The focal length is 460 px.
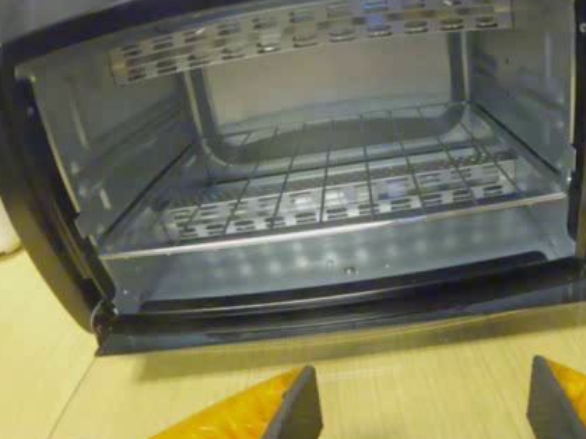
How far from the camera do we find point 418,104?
387 mm

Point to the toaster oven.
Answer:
(358,144)

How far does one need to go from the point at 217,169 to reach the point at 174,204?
7.3 cm

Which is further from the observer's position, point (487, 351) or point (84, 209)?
point (84, 209)

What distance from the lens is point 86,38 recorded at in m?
0.16

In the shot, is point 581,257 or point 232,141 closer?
point 581,257

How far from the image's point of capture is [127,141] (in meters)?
0.27

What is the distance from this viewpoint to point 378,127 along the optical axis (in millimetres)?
388

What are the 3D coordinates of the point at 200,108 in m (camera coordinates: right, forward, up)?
(-0.085, 0.386, 0.107)

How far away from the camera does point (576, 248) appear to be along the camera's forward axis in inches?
7.75

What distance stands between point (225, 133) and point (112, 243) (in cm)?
19.3

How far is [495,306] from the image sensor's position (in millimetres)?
188

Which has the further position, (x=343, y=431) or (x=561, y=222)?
(x=561, y=222)

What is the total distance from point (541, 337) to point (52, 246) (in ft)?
0.81

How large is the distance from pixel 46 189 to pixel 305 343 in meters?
0.16

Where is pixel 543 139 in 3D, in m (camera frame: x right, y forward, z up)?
(0.130, 0.211, 0.049)

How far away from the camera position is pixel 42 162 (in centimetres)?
19.4

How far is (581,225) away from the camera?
0.19 m
